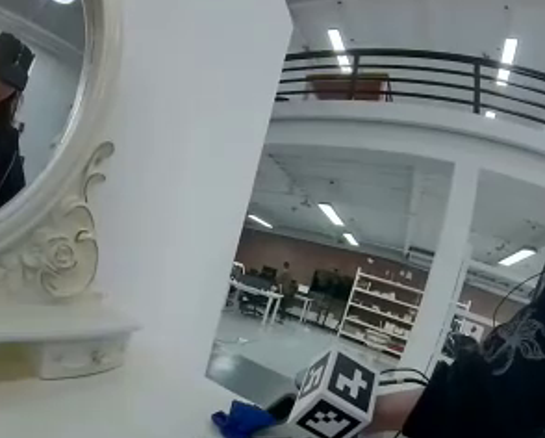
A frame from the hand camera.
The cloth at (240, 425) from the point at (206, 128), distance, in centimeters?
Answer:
About 70.8 cm
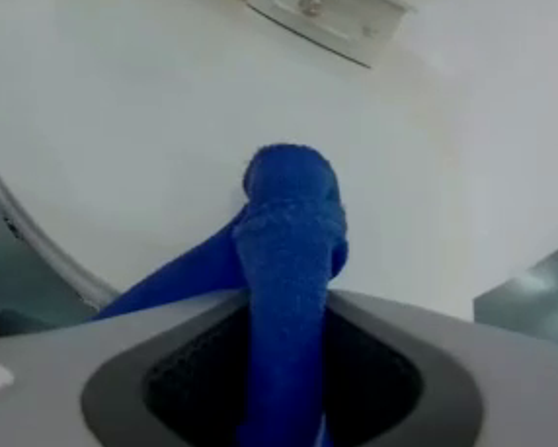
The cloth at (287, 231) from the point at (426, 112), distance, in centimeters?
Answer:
About 27.0 cm
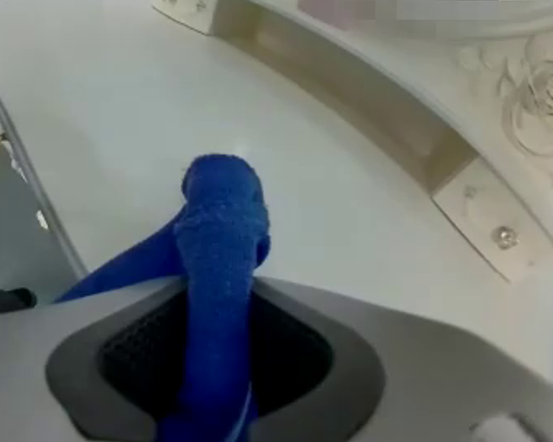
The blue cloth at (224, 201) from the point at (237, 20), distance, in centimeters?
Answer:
About 37.3 cm
